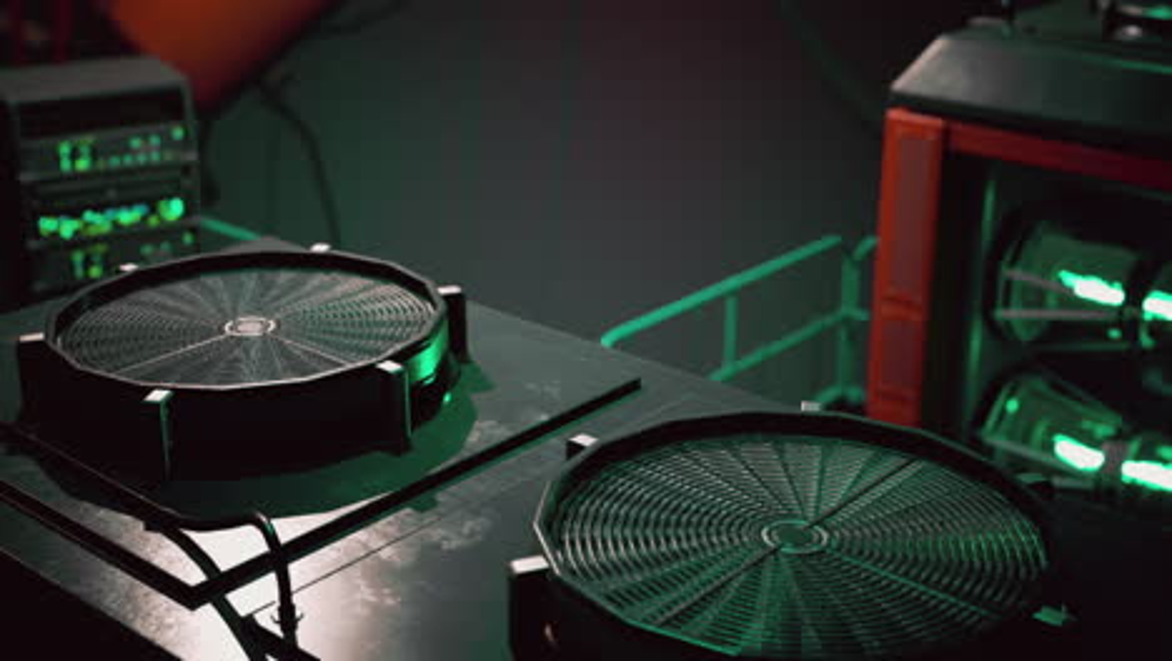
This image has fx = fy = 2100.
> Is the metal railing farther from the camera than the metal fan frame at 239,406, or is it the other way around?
metal railing
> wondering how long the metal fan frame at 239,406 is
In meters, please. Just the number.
0.40
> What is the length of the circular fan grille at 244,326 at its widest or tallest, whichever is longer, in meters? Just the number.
0.37
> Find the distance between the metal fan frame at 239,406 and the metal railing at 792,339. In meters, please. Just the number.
1.71
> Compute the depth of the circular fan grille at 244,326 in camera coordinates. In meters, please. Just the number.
2.03
